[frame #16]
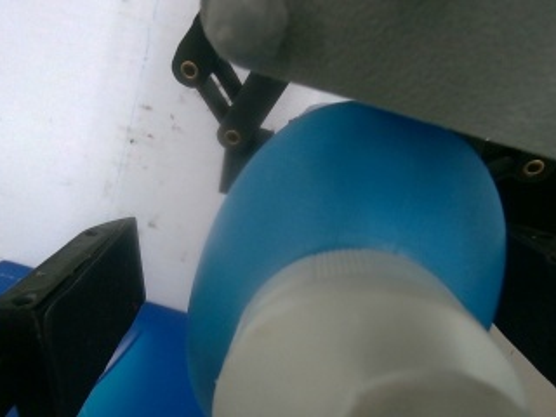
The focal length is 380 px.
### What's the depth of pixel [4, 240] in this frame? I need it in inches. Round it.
approx. 14 inches

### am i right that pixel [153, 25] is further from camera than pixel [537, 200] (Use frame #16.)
no

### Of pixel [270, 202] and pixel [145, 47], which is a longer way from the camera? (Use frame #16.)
pixel [145, 47]

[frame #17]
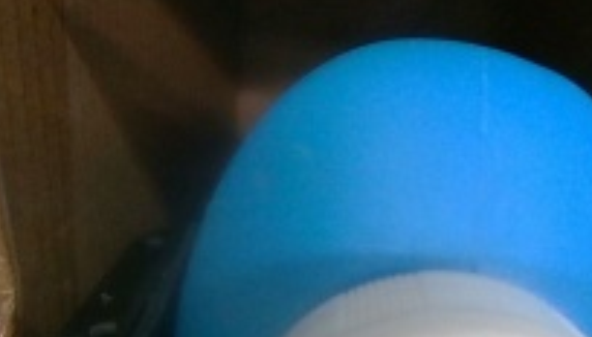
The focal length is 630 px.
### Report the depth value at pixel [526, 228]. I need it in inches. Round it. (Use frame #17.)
approx. 3 inches

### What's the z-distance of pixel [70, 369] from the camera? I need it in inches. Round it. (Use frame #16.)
approx. 3 inches

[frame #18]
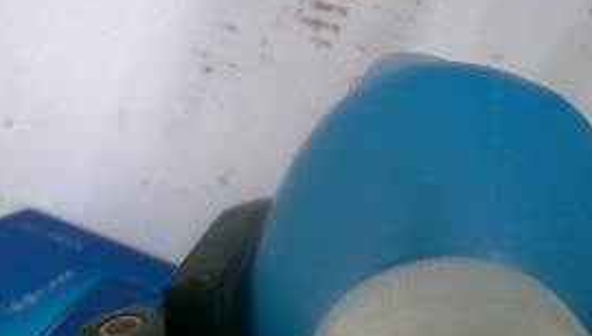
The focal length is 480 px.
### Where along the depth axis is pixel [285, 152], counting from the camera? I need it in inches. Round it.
approx. 13 inches

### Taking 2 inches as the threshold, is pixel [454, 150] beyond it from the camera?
yes

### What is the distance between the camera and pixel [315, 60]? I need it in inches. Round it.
approx. 13 inches

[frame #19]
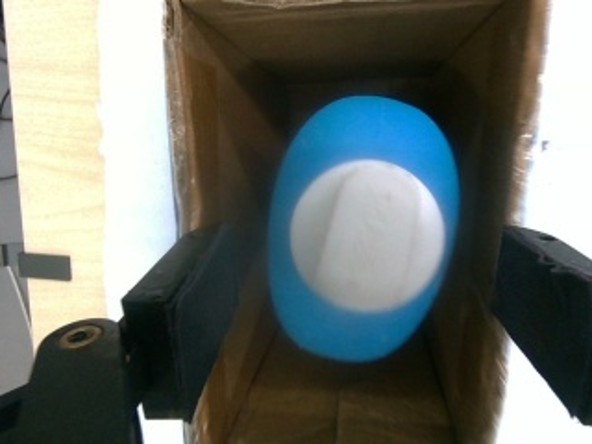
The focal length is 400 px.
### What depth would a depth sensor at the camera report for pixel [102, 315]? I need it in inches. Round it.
approx. 13 inches

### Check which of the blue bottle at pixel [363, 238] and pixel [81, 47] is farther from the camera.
pixel [81, 47]

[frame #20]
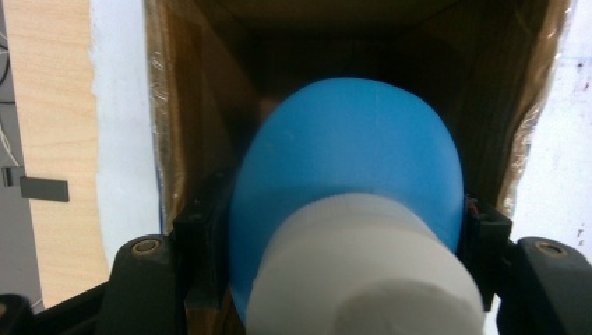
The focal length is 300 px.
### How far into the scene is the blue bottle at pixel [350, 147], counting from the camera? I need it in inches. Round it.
approx. 3 inches

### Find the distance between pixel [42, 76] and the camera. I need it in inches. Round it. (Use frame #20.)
approx. 10 inches

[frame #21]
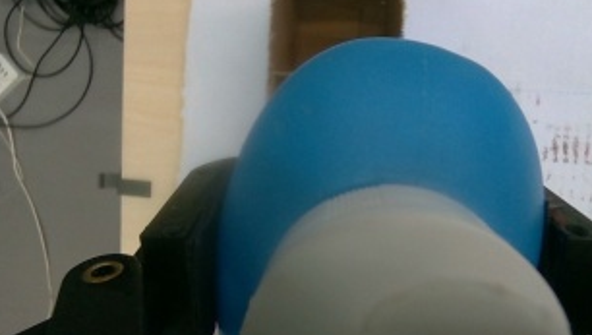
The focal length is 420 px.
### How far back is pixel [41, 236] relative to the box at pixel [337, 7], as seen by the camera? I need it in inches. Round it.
approx. 33 inches

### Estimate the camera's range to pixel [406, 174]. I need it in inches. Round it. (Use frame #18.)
approx. 3 inches

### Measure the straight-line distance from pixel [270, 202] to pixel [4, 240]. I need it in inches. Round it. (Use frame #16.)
approx. 15 inches

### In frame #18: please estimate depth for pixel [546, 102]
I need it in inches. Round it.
approx. 3 inches

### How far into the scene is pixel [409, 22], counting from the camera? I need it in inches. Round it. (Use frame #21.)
approx. 18 inches

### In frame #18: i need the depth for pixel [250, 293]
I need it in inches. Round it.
approx. 3 inches

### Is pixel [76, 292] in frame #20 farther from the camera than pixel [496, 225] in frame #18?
yes

